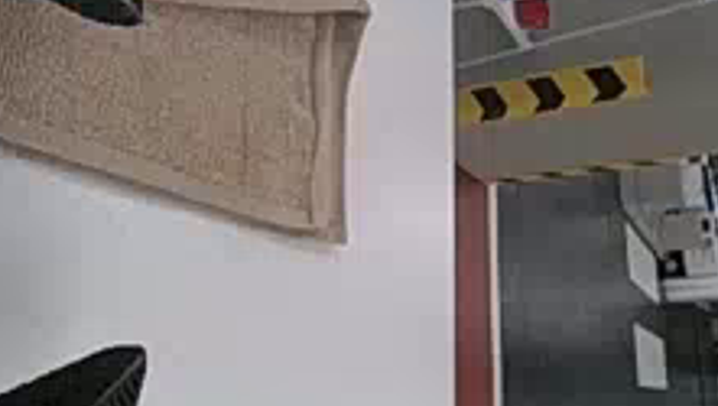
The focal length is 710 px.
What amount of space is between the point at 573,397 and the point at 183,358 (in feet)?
13.505

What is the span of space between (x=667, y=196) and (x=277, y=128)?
709.7 cm

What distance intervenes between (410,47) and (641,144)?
2.179 meters

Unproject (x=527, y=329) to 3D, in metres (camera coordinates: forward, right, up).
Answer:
(3.430, 0.833, -0.621)

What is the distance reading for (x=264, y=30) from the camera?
0.375 m

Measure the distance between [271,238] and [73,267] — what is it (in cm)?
12.0

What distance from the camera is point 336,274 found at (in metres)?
0.424

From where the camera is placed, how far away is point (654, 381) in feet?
22.625

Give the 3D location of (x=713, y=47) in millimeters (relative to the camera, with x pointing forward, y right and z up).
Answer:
(1933, 1017, 449)

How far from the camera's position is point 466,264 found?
2.790 metres

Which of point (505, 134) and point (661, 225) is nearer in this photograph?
point (505, 134)

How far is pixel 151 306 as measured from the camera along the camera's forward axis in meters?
0.300

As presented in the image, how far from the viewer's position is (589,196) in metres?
5.164

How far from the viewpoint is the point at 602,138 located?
2.451 metres

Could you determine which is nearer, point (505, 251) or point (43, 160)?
point (43, 160)

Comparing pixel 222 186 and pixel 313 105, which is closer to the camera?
pixel 222 186

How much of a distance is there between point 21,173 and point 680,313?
10.432m

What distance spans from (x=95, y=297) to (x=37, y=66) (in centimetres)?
8.8

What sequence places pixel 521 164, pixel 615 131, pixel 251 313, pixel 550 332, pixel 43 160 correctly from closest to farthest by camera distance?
pixel 43 160
pixel 251 313
pixel 615 131
pixel 521 164
pixel 550 332

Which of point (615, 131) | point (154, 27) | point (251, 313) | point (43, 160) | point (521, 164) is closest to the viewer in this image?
point (43, 160)

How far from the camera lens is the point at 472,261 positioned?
2868 millimetres

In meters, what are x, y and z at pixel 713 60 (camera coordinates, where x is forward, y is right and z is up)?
(1.928, 1.014, 0.410)

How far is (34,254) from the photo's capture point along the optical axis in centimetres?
25.7
